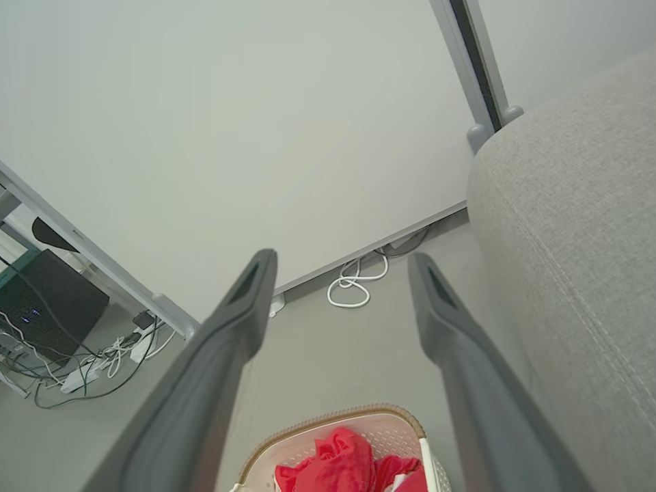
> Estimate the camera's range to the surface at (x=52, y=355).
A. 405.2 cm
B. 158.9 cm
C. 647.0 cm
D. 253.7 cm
B
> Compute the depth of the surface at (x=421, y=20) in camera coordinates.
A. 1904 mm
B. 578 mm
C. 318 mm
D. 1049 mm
B
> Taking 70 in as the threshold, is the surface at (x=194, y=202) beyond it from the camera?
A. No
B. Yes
A
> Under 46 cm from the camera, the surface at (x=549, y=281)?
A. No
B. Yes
B
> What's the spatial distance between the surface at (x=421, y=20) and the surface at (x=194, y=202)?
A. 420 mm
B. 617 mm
B
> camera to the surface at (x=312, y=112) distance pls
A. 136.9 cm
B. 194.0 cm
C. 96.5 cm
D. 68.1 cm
D
